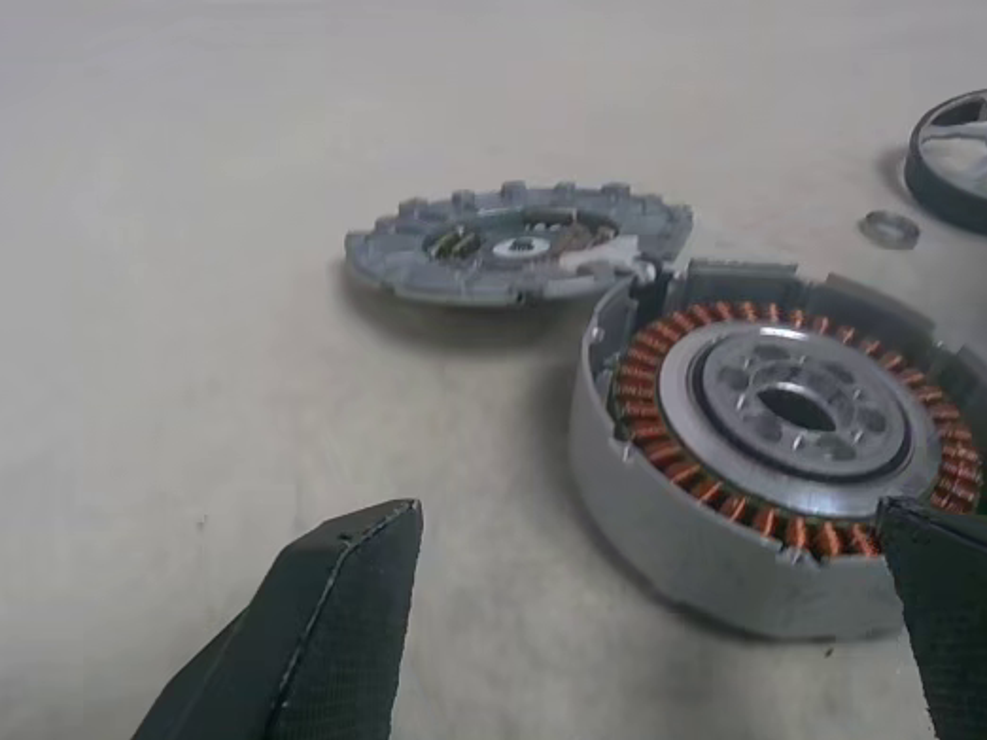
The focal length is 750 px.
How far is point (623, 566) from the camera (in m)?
0.126
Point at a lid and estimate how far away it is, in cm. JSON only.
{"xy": [519, 245], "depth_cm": 17.2}
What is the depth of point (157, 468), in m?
0.130
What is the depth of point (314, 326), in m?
0.161
